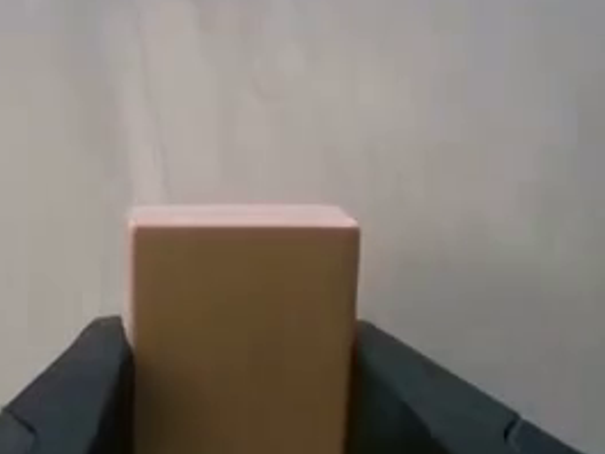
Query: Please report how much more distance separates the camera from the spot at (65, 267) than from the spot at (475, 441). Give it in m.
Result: approximately 0.105 m
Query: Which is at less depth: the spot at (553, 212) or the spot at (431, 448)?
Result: the spot at (431, 448)
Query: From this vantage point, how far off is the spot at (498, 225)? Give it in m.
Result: approximately 0.169 m
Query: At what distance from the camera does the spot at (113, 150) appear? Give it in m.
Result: approximately 0.180 m
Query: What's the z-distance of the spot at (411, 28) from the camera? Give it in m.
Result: approximately 0.175 m
